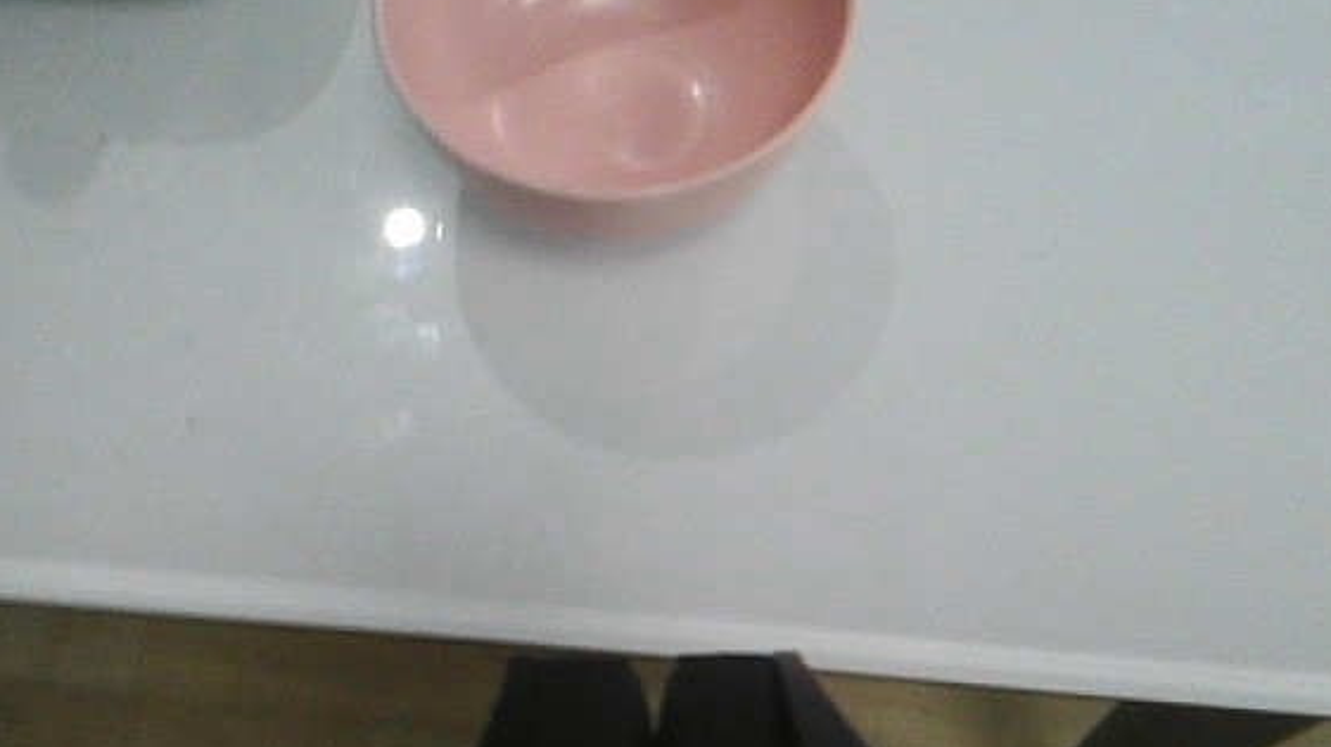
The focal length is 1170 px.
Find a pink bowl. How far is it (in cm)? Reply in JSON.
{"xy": [618, 50], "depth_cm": 36.9}
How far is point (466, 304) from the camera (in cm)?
35.9
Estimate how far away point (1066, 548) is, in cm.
32.4
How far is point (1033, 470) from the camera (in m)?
0.334
